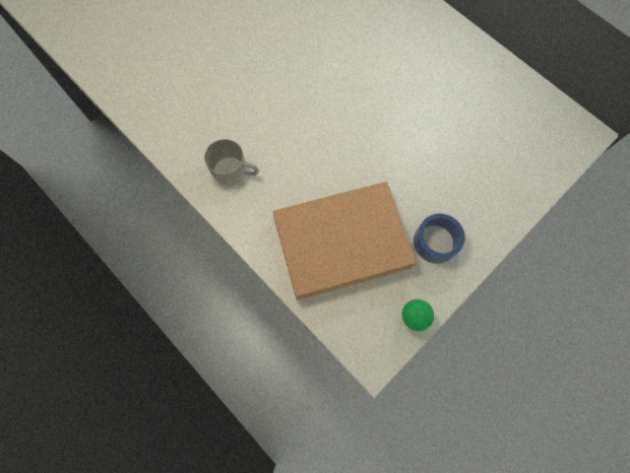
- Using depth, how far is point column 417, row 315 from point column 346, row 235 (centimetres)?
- 21.1cm
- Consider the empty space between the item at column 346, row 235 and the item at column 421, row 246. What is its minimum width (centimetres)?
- 2.1cm
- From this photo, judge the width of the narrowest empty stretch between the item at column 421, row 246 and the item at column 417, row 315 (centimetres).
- 9.1cm
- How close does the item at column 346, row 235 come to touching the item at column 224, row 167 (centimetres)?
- 9.7cm
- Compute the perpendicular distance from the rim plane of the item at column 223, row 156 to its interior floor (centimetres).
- 7.0cm
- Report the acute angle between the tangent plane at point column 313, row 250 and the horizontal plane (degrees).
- 0 degrees
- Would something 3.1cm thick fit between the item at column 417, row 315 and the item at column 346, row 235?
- yes
